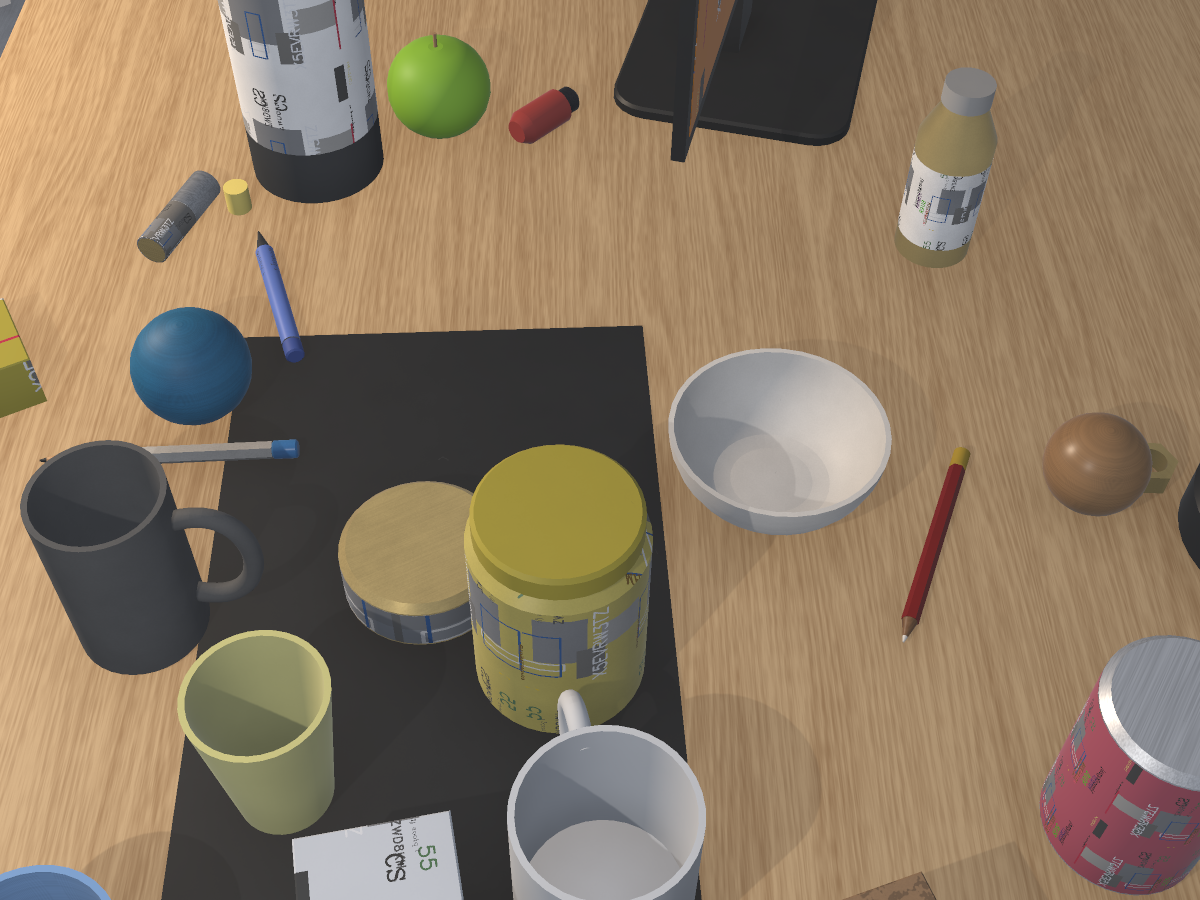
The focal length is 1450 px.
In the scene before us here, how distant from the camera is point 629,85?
1.038 m

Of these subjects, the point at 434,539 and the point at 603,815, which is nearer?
the point at 603,815

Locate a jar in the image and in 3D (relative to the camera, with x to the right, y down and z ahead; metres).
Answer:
[558,583], at (-0.018, 0.056, 0.614)

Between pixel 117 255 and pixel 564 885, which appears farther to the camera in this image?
pixel 117 255

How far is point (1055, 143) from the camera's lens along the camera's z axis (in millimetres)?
1017

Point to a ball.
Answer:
[1097, 464]

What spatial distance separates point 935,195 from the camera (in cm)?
89.1

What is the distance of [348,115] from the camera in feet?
3.041

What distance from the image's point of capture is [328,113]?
91.6cm

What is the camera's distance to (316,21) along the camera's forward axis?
866mm

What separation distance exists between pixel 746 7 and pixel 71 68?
49.4 centimetres

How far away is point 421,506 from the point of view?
756mm

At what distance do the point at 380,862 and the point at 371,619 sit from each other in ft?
0.550

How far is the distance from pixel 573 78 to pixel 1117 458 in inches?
19.60

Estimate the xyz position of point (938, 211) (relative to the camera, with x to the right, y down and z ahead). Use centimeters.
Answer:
(20.9, -14.8, 89.9)

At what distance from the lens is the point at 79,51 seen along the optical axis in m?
1.073

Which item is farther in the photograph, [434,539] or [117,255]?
[117,255]

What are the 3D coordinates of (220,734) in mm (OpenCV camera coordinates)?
(-172, 129, 659)

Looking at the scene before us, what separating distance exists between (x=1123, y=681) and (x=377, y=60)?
71.2 centimetres
